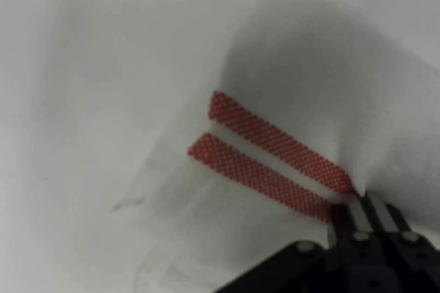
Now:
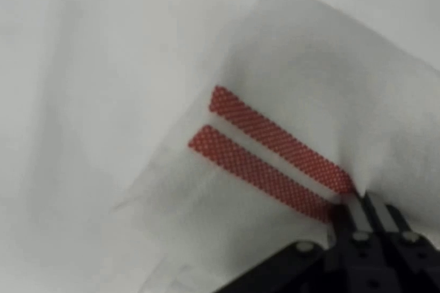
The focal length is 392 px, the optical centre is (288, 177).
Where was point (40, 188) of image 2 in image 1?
out of view
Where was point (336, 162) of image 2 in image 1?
moved
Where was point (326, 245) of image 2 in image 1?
moved
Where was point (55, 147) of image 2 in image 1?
out of view
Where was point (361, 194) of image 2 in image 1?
moved
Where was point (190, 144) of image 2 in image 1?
moved
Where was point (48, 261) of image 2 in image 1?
out of view
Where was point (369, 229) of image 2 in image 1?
on the gripper
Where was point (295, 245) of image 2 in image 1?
on the gripper
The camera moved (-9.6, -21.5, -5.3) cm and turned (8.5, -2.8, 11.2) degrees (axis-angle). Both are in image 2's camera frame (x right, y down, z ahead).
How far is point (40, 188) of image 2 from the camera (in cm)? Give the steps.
Same point in image 1: out of view, so can't triangulate
Depth by eye: about 19.4 cm
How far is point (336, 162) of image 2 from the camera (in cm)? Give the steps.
Same point in image 1: it moved, so can't triangulate
Depth by eye: about 16.5 cm
